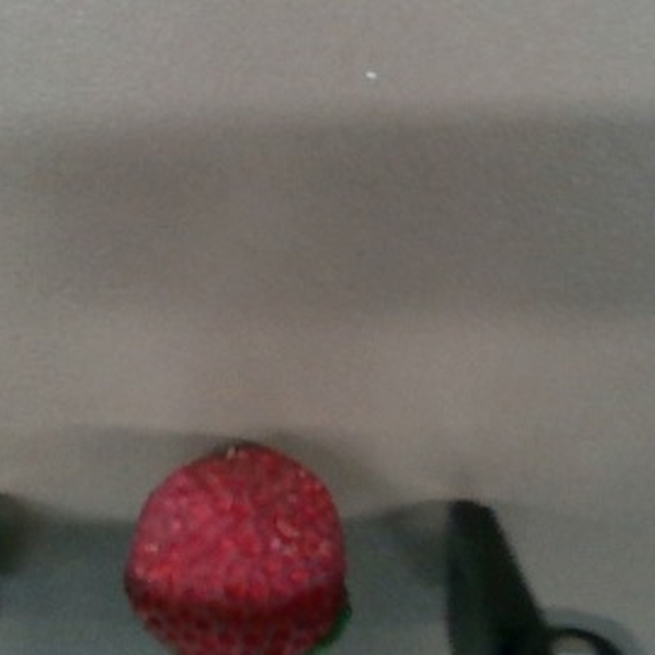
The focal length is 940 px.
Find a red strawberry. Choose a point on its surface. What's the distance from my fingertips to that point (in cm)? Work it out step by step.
Where the fingertips would meet: pixel (228, 539), depth ~ 16.4 cm
Red strawberry: pixel (238, 539), depth ~ 13.4 cm
Ahead = object depth - fingertip depth = 13.4 - 16.4 = -3.0 cm
Right of the fingertips ~ 0.4 cm
Down from the fingertips ~ -1.1 cm
Distance = sqrt(ahead**2 + right**2 + down**2) = sqrt((-3.0)**2 + 0.4**2 + (-1.1)**2) = 3.2 cm
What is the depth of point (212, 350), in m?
0.142
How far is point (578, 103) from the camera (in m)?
0.133
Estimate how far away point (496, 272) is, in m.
0.138
